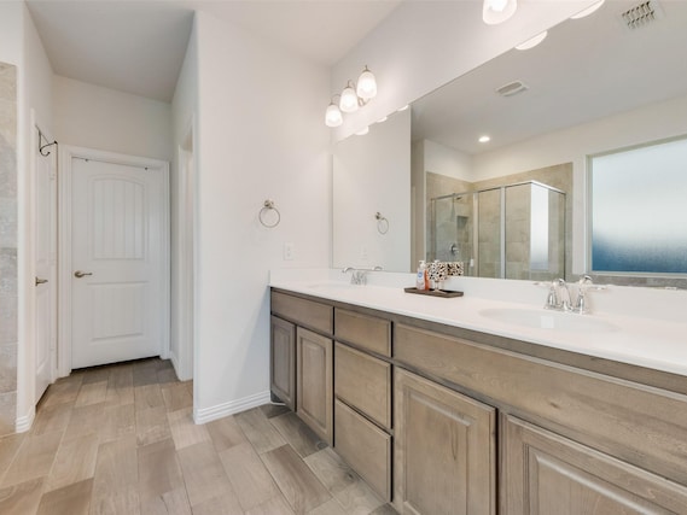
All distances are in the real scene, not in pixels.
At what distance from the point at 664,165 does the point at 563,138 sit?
0.36 metres

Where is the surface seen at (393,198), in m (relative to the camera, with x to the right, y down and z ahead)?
(0.33, -0.38, 2.05)

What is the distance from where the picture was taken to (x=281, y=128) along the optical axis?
2.32m

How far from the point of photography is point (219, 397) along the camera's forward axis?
6.81ft

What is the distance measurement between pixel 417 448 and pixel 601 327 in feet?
2.40

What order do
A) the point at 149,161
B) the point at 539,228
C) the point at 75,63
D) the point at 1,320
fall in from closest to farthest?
the point at 539,228 < the point at 1,320 < the point at 75,63 < the point at 149,161

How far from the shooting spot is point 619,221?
42.2 inches

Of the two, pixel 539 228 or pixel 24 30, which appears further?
pixel 24 30

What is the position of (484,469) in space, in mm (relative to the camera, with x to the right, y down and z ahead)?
(407, 610, 896)

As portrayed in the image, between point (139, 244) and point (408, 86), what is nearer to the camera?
point (408, 86)

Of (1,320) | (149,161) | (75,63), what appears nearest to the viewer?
(1,320)

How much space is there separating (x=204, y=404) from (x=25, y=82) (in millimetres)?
2232

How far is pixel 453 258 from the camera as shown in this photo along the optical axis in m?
1.66

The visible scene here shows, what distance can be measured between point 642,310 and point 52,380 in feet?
12.4

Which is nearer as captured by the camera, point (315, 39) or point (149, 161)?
point (315, 39)

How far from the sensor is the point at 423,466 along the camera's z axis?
1.09 m

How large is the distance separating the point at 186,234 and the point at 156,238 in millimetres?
818

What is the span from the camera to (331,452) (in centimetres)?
168

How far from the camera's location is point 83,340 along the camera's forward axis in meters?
2.95

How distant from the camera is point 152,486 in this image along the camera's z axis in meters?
1.47

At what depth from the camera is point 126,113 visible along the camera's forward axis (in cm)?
309

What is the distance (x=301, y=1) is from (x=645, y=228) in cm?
210

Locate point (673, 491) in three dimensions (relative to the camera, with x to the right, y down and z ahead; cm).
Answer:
(63, 45, 58)
